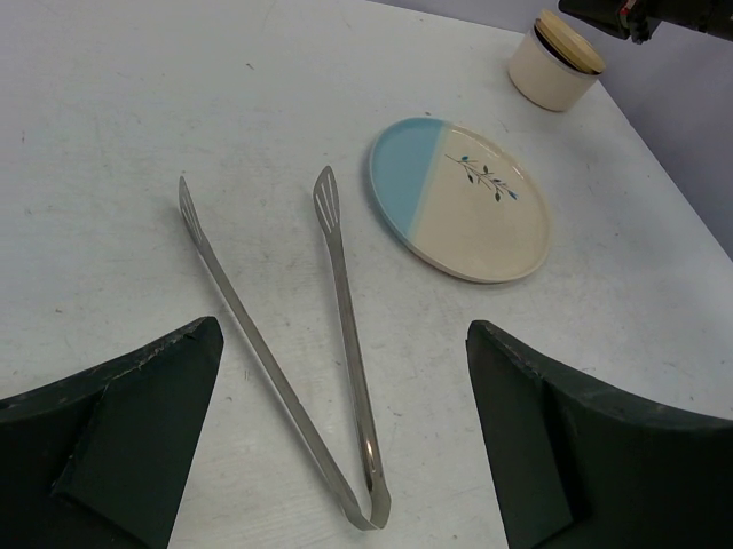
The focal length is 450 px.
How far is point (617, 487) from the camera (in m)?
0.062
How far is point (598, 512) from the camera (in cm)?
6.9
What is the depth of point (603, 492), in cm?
6.6
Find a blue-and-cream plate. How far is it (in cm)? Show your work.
Pixel: (456, 199)
Endpoints: (377, 138), (540, 264)
Apparent size = sqrt((540 - 377)^2 + (264 - 138)^2) = 206 px
True size ≈ 20.8 cm
Distance = focal length * true size / apparent size = 450 * 20.8 / 206 = 45.4 cm
